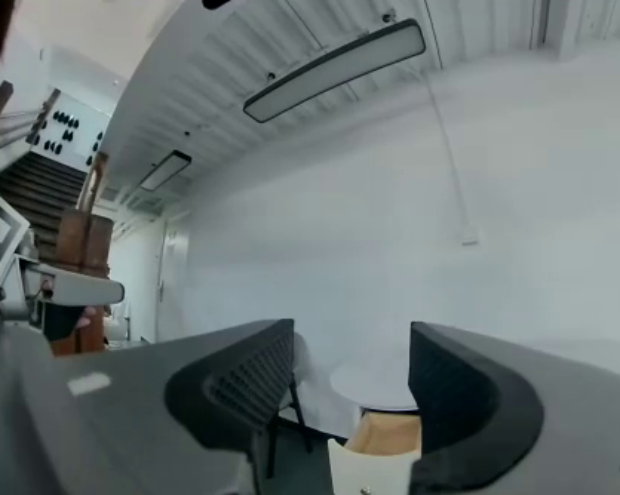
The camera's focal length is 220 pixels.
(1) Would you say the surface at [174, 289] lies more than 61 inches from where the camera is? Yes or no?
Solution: Yes.
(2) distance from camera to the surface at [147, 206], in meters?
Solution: Approximately 3.474 meters.
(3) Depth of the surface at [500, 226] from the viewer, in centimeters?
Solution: Approximately 87.2 centimeters.
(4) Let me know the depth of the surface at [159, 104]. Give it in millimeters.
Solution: Approximately 1573 millimeters.
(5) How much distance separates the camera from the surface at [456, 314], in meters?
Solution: Approximately 0.973 meters.
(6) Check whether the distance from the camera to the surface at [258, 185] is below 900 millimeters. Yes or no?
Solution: No.
